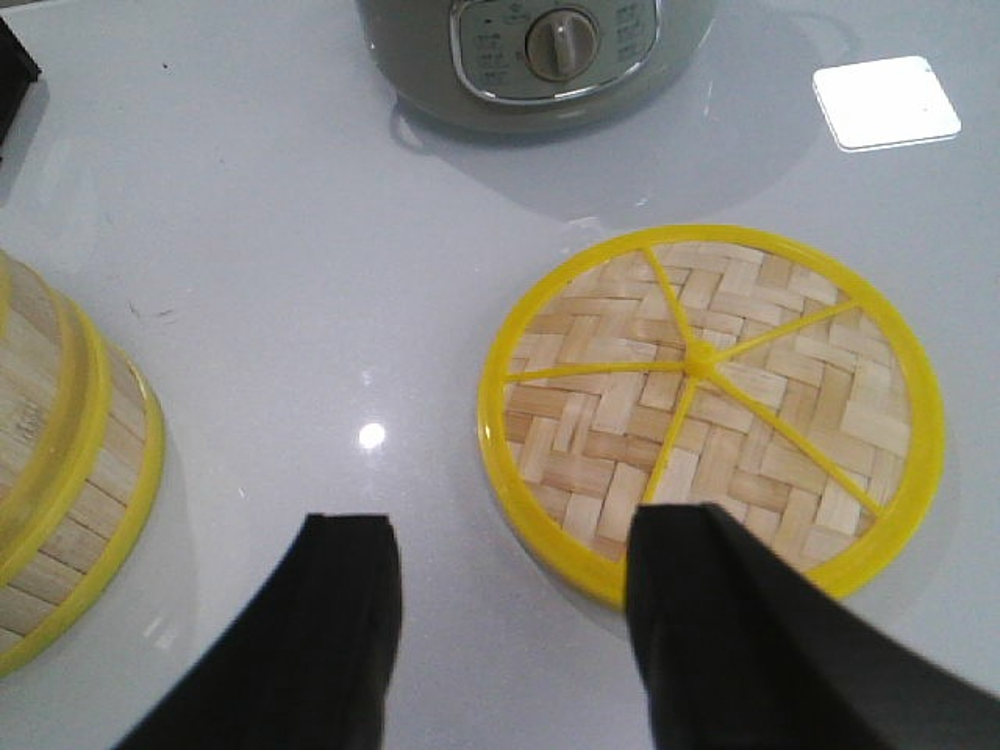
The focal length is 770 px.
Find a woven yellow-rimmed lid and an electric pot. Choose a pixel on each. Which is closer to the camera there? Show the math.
Woven yellow-rimmed lid: at (721, 366), depth ≈ 36.4 cm
Electric pot: at (502, 66), depth ≈ 45.1 cm
Compare the depths: 36.4 < 45.1
Closer to the camera: woven yellow-rimmed lid
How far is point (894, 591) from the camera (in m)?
0.339
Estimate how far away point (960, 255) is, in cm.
42.9
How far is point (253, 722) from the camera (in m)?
0.068
